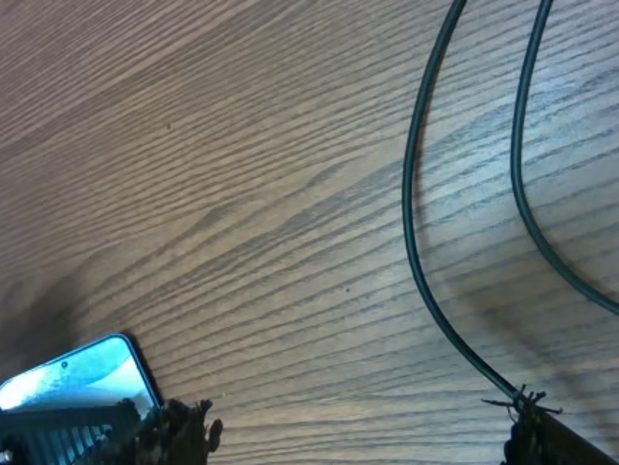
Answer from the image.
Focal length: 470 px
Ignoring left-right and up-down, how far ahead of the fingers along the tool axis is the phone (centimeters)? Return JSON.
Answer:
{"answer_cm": 17.1}
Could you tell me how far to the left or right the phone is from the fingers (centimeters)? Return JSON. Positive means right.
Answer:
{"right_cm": -17.5}
